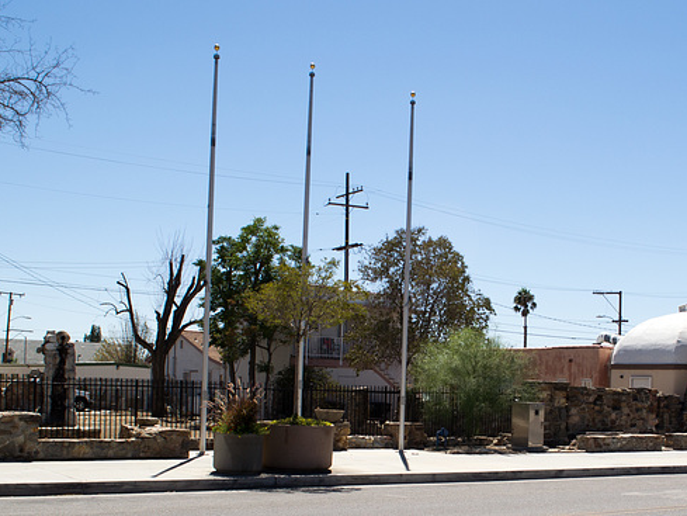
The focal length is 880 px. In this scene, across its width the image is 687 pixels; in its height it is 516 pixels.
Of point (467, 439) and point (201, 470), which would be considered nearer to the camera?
point (201, 470)

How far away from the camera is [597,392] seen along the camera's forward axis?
91.9 ft

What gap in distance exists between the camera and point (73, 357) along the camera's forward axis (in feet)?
85.3

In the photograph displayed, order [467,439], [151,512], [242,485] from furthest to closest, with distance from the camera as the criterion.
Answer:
[467,439] → [242,485] → [151,512]

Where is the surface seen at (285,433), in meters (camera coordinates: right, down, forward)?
(-1.01, 3.07, 15.30)

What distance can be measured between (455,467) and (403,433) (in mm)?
4071

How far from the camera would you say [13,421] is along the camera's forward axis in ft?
51.2

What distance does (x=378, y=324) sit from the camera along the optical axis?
119 ft

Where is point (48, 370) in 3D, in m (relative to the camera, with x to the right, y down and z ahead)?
(-8.62, 3.29, 25.71)

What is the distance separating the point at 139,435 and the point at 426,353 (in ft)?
40.4

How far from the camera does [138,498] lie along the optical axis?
1228cm

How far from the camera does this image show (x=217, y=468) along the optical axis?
582 inches

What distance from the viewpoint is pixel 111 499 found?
39.5 ft

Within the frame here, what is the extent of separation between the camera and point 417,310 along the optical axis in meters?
36.2

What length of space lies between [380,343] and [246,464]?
22.0m

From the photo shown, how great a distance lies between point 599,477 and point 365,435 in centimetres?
700

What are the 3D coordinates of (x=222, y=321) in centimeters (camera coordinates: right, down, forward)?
(-530, 278, 3848)

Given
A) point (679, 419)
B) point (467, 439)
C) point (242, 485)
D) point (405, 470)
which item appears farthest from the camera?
point (679, 419)

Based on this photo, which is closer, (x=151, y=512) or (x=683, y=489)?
(x=151, y=512)

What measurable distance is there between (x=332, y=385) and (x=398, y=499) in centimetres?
2325

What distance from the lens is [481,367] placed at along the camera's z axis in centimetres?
2383

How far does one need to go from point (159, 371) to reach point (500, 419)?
1751 cm

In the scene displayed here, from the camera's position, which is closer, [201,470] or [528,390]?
[201,470]
